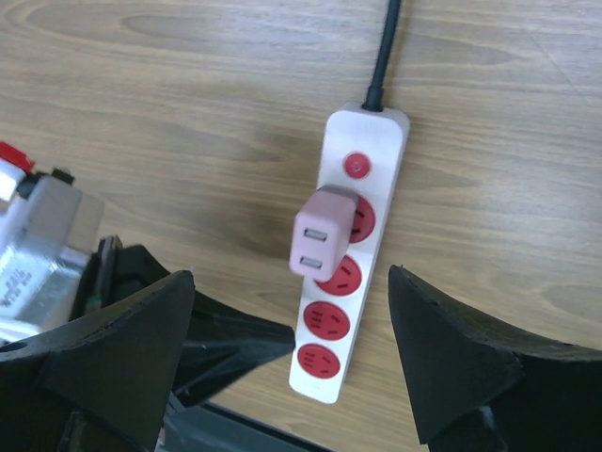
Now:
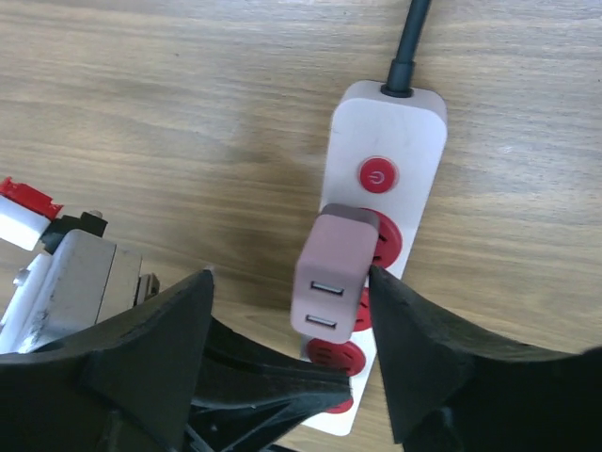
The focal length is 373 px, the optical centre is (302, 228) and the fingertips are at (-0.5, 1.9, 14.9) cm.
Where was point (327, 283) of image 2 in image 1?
[315, 232]
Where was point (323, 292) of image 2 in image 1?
[312, 238]
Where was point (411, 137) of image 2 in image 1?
[379, 139]
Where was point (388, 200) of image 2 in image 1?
[365, 184]
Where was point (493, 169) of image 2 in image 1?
[445, 168]
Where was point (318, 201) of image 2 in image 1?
[316, 185]
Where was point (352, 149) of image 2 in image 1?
[339, 145]
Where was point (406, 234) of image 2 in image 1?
[378, 212]
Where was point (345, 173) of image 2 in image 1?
[335, 163]
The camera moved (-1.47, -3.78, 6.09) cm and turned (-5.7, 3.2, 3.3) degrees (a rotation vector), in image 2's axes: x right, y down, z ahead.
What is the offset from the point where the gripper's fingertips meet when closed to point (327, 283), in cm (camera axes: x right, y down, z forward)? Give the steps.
Match in image 1: (315, 232)
Lens distortion: small
Without the rotation = (315, 232) rotated by (5.7, -3.2, -3.3) degrees = (293, 195)
Disparity in y = 195 − 283 = -88 px
Pixels from centre = 195 − 228 = -33 px
Depth = (focal length × move down − pixels from centre × move ahead) / disparity = (373 × (-3.78) − (-33) × 6.09) / (-88) = (-1409.94 − (-200.97)) / (-88) = -1208.97 / (-88) = 13.7 cm
Right of the camera = (x − centre x) × depth / focal length = (327 − 302) × 13.7 / 373 = 0.9 cm
Down from the camera = (y − centre y) × depth / focal length = (283 − 228) × 13.7 / 373 = 2.0 cm
From the fingertips = (right, down, depth) − fingertips = (0.9, 2.0, 13.7) − (-0.5, 1.9, 14.9) = (1.4, 0.1, -1.2) cm
Between the fingers? yes
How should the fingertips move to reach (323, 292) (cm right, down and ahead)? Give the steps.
Match in image 1: (312, 238)
Lens distortion: small
Without the rotation = (312, 238) rotated by (5.7, -3.2, -3.3) degrees = (291, 201)
Disparity in y = 201 − 292 = -91 px
Pixels from centre = 201 − 228 = -27 px
Depth = (focal length × move down − pixels from centre × move ahead) / disparity = (373 × (-3.78) − (-27) × 6.09) / (-91) = (-1409.94 − (-164.43)) / (-91) = -1245.51 / (-91) = 13.7 cm
Right of the camera = (x − centre x) × depth / focal length = (323 − 302) × 13.7 / 373 = 0.8 cm
Down from the camera = (y − centre y) × depth / focal length = (292 − 228) × 13.7 / 373 = 2.4 cm
From the fingertips = (right, down, depth) − fingertips = (0.8, 2.4, 13.7) − (-0.5, 1.9, 14.9) = (1.3, 0.5, -1.2) cm
Between the fingers? yes
